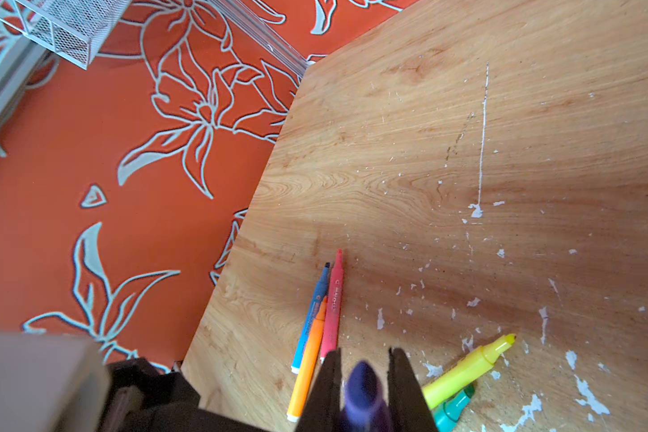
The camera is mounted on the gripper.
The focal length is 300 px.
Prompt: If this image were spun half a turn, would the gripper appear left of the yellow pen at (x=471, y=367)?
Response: No.

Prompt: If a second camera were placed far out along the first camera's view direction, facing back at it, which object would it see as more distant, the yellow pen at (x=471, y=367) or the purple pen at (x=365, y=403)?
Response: The purple pen.

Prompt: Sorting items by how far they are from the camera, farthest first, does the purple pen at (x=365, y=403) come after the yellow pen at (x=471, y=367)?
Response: Yes.

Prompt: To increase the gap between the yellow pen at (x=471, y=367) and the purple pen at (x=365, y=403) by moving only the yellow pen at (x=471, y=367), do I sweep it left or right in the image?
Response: Right.

